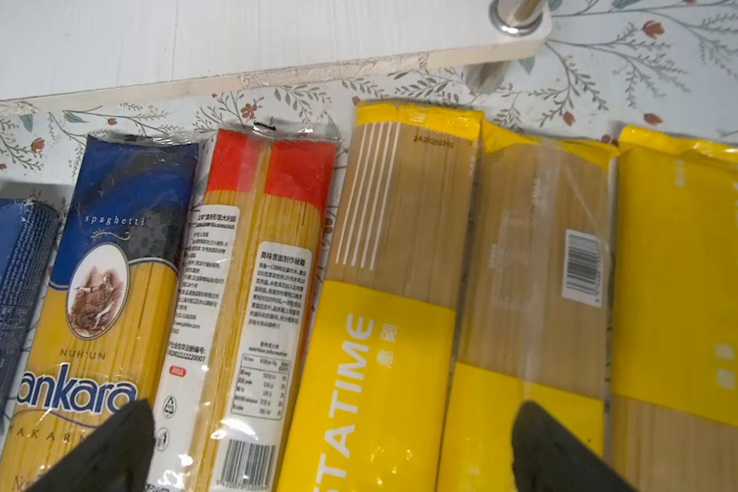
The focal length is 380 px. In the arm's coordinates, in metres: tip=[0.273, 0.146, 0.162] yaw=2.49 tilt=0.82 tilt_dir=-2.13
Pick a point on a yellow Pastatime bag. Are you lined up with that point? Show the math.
Yellow Pastatime bag: at (701, 446)
Spot straight below the gripper: (350, 384)
Error right in the picture: about 0.178 m
Error up in the picture: about -0.028 m
Picture right, in the arm's axes = (cos(yaw), sin(yaw)) = (cos(2.49), sin(2.49)) = (-0.795, 0.606)
Picture up, in the arm's axes = (-sin(yaw), cos(yaw)) = (-0.606, -0.795)
Move = error right * picture right + error up * picture up = 0.178 * (-0.795, 0.606) + (-0.028) * (-0.606, -0.795) = (-0.125, 0.130) m
Goal = tip + move = (0.273, 0.146) + (-0.125, 0.130) = (0.148, 0.276) m
Length of the move = sqrt((-0.125)^2 + 0.130^2) = 0.180 m
Lined up (within 0.02 m)? 0.180 >= 0.02, so no
